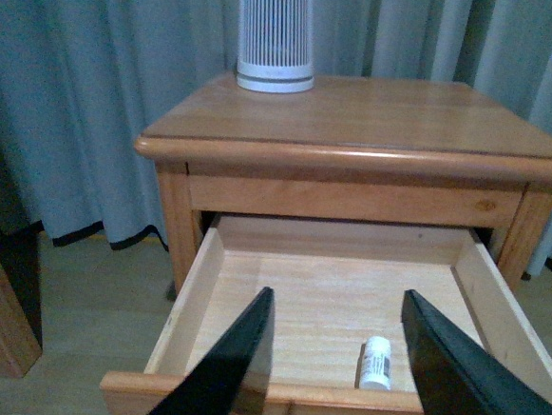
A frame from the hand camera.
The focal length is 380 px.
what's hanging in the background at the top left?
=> a blue curtain
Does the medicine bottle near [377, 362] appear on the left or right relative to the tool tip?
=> Right
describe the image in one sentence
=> A gripper's two dark fingers reach toward an open wooden drawer holding a small white cylindrical item, in a wooden cabinet with a white slatted cylindrical appliance on top and blue curtains behind.
